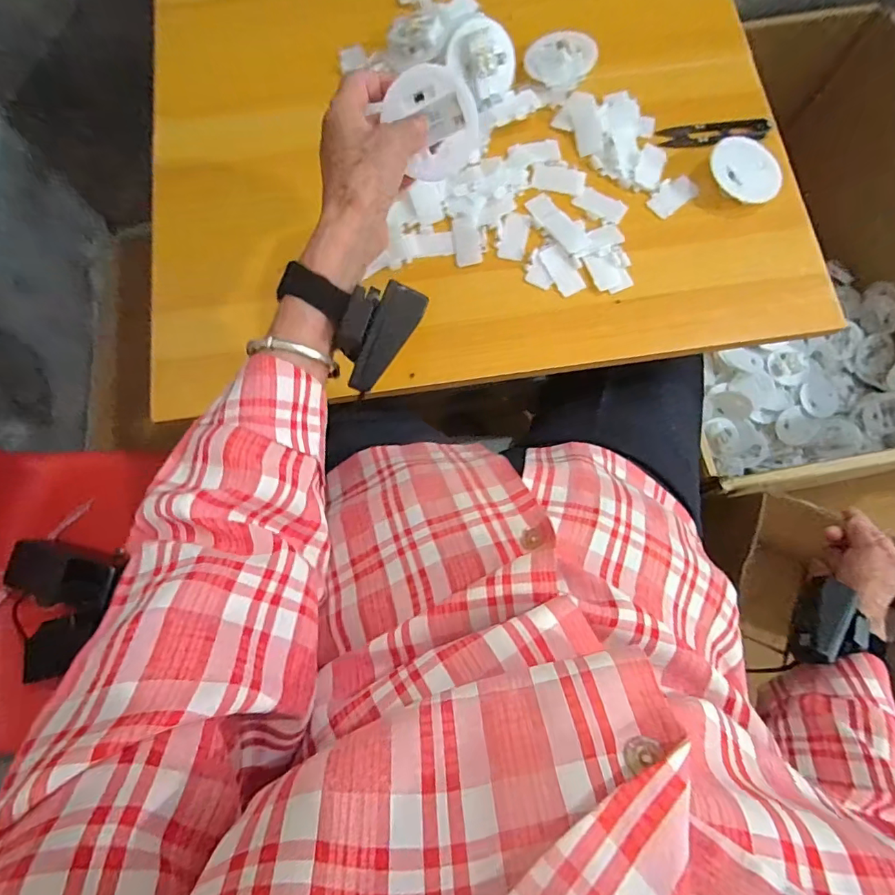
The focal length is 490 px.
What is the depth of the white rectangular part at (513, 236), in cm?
44.6
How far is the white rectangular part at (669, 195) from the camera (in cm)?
45.2
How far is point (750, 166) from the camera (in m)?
0.431
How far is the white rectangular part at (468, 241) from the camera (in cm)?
44.5
